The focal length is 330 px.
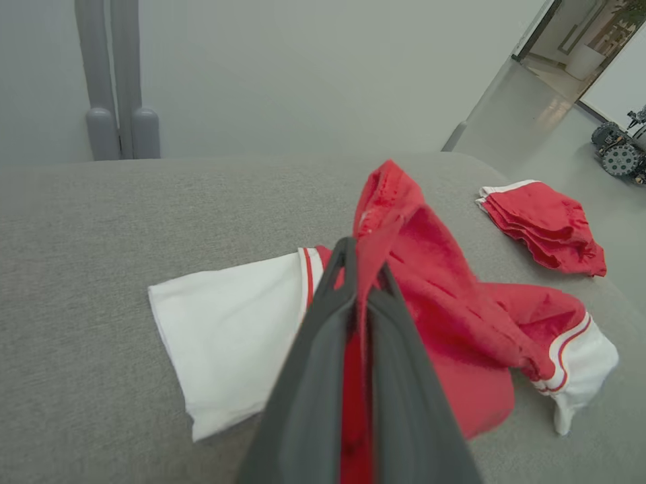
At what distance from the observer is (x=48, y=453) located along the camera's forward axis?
6.65 inches

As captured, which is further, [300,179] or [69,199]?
[300,179]

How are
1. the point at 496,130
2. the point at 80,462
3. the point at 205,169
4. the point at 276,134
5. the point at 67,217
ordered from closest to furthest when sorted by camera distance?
1. the point at 80,462
2. the point at 67,217
3. the point at 205,169
4. the point at 276,134
5. the point at 496,130

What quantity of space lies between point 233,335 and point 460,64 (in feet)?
3.07

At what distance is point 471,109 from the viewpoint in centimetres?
103.1

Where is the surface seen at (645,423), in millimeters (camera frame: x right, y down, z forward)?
(349, 199, 319)

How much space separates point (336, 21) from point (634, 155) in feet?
7.82

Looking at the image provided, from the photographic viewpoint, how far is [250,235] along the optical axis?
0.29m

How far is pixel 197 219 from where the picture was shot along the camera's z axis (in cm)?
29.0

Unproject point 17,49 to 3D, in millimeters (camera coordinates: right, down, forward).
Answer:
(-413, -260, 436)

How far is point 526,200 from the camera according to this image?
0.45m

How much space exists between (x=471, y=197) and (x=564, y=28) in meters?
4.35

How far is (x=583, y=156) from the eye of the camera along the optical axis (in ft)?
7.16

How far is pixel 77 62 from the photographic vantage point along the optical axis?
0.48m

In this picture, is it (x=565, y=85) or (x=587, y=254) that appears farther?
(x=565, y=85)

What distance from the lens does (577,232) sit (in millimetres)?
369

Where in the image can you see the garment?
(447, 316)

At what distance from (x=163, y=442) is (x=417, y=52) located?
2.797 feet
